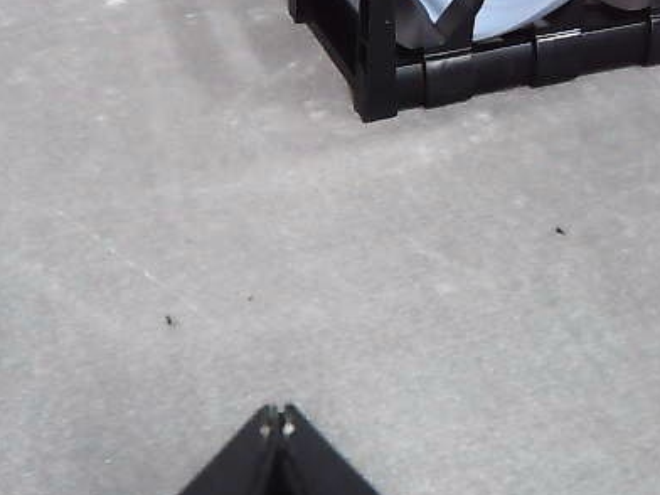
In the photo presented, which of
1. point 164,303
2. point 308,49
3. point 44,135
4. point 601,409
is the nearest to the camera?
point 601,409

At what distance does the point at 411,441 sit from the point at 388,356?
32 mm

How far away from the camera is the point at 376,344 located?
0.803ft

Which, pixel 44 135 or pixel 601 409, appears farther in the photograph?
pixel 44 135

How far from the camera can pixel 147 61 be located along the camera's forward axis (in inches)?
15.20

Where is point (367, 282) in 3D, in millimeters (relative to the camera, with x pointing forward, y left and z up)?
(267, -13, -12)

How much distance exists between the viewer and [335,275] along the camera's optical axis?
269mm

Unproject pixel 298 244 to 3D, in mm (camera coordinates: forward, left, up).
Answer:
(281, 11, 1)

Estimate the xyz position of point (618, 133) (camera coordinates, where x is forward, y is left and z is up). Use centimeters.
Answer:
(33.8, -12.2, 4.8)

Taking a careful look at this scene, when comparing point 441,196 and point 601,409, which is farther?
point 441,196

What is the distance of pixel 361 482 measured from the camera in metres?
0.100

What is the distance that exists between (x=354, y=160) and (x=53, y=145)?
0.430 ft

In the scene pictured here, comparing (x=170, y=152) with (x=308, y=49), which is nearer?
(x=170, y=152)

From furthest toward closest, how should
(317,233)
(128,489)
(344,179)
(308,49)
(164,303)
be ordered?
(308,49) → (344,179) → (317,233) → (164,303) → (128,489)

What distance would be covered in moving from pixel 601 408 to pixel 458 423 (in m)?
0.042

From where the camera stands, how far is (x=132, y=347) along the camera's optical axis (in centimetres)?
24.2

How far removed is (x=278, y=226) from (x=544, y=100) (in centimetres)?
14.8

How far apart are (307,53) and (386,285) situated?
174 millimetres

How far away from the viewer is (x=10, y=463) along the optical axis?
0.684 feet

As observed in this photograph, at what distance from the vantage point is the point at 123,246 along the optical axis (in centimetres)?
27.8

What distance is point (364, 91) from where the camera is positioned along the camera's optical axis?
0.340 m

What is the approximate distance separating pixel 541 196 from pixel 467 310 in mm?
72

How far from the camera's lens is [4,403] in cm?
22.4
